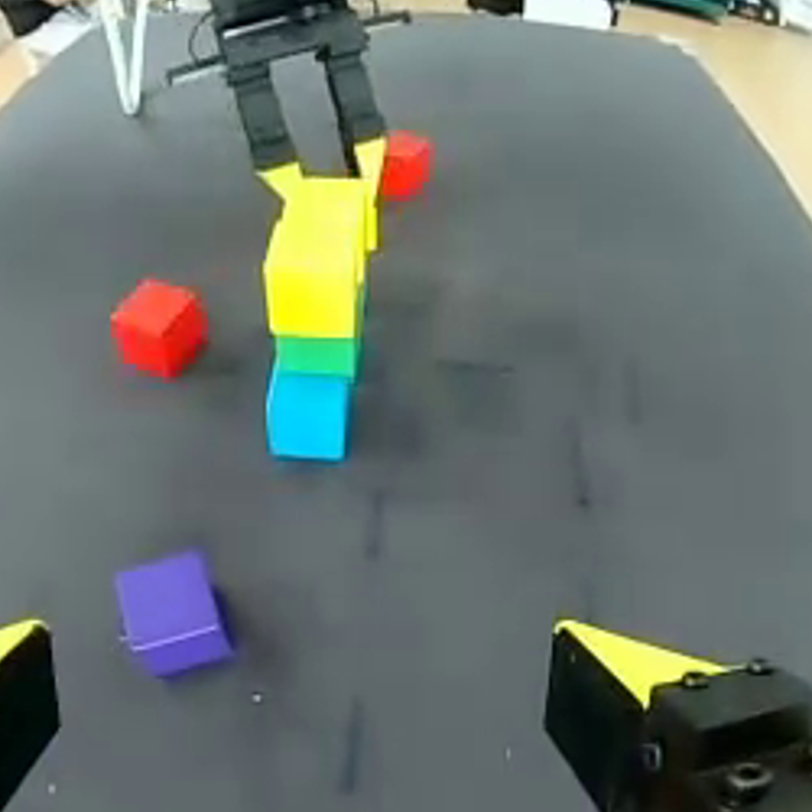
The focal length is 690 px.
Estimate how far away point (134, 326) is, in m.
0.30
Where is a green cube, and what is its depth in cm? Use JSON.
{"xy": [300, 352], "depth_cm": 26.0}
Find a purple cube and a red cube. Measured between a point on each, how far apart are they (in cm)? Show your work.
Purple cube: at (164, 596), depth ≈ 21.2 cm
Red cube: at (157, 326), depth ≈ 29.8 cm
Gap in the image plane ≈ 9.8 cm
Depth gap = 29.8 − 21.2 = 8.6 cm
Total distance = √(gap in the image plane² + depth gap²) = √(9.8² + 8.6²) = 13.0 cm
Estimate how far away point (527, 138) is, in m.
0.46
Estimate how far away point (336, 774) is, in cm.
19.8
